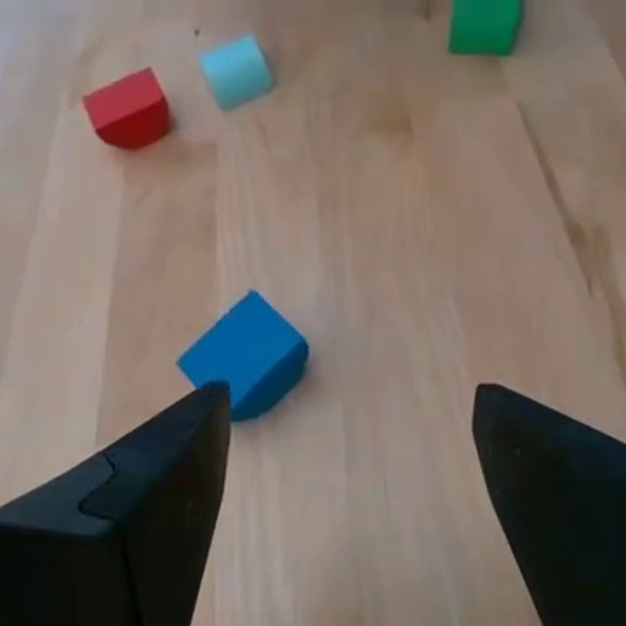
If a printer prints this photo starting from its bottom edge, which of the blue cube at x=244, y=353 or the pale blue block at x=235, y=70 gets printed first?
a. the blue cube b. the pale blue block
a
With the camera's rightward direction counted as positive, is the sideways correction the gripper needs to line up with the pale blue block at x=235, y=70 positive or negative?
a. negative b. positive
a
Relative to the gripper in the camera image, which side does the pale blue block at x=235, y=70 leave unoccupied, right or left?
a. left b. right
b
